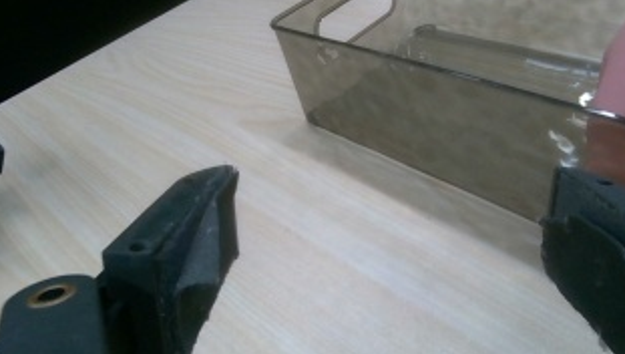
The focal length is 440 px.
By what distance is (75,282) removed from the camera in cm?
6.8

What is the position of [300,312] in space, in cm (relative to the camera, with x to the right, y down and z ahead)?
(-0.5, 6.4, 21.1)

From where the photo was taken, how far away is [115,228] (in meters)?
0.289

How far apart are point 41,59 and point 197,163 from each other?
0.776m

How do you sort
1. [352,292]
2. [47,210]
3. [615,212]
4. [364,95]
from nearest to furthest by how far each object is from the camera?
[615,212] < [352,292] < [364,95] < [47,210]

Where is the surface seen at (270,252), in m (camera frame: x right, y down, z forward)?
(-0.022, 0.041, 0.242)

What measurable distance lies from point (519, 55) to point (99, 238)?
1.026ft

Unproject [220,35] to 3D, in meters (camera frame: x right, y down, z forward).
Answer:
(-0.096, -0.149, 0.463)

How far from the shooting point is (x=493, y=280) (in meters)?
0.195

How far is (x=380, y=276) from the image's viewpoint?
0.213 meters

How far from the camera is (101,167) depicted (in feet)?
1.122

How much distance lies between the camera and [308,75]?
26.8 centimetres

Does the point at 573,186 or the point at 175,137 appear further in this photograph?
the point at 175,137

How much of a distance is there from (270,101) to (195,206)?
0.273 meters

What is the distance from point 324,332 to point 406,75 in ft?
0.409

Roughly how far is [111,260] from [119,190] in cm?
26.9

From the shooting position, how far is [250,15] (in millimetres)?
481

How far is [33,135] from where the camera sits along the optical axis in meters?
0.406

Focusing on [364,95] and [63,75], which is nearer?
[364,95]

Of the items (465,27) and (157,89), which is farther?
(157,89)

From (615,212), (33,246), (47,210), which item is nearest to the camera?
(615,212)

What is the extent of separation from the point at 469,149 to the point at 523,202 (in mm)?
36

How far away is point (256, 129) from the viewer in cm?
32.5
